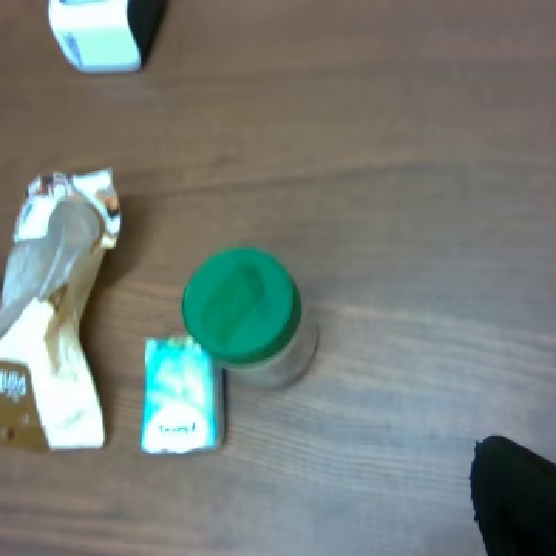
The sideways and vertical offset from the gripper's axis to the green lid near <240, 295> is 0.2 cm right and 5.5 cm down.
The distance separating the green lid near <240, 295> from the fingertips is 18.5 cm.
